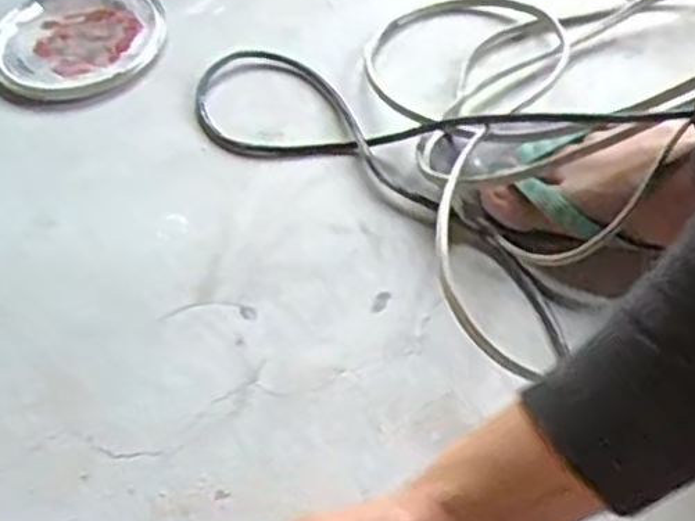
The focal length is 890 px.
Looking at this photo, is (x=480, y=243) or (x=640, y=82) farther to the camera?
(x=640, y=82)

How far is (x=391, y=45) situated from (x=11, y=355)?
0.377m

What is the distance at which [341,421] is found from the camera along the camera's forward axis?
1.724ft

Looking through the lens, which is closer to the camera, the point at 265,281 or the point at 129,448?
the point at 129,448

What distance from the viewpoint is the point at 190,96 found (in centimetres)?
70.1

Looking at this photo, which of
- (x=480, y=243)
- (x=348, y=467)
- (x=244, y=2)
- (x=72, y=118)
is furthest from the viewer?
(x=244, y=2)

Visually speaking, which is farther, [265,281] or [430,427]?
[265,281]

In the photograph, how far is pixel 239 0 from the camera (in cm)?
77.1

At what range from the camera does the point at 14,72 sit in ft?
2.350

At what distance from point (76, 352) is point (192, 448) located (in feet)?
0.340

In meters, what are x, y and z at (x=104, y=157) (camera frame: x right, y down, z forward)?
(-0.182, -0.077, 0.658)

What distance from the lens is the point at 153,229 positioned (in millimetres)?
619

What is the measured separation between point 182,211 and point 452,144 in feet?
0.642

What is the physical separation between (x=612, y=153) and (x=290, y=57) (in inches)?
11.72

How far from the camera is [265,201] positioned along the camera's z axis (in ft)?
2.075

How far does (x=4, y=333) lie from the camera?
0.567 m

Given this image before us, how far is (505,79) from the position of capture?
68.0 cm

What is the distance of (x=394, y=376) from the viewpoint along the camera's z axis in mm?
544

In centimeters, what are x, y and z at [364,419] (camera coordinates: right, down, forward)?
(1.0, 9.4, 52.6)

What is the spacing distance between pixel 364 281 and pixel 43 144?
0.899ft

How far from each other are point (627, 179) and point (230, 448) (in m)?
0.295

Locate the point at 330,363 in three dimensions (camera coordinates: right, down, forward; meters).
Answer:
(-0.010, 0.064, 0.547)

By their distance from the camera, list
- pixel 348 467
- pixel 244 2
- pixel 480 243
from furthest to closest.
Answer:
pixel 244 2 → pixel 480 243 → pixel 348 467
